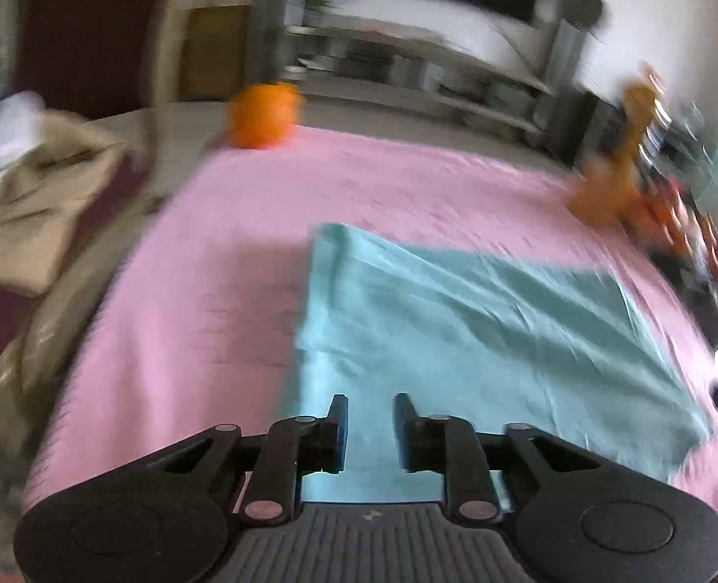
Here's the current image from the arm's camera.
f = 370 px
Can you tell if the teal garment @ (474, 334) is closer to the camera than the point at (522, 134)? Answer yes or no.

yes

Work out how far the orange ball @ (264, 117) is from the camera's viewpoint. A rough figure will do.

around 44 centimetres

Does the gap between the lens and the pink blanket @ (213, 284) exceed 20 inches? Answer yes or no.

no

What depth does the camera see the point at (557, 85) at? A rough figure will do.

around 185 centimetres

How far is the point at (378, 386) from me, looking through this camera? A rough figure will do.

around 22 centimetres

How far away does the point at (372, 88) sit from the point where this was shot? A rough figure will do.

around 205 centimetres

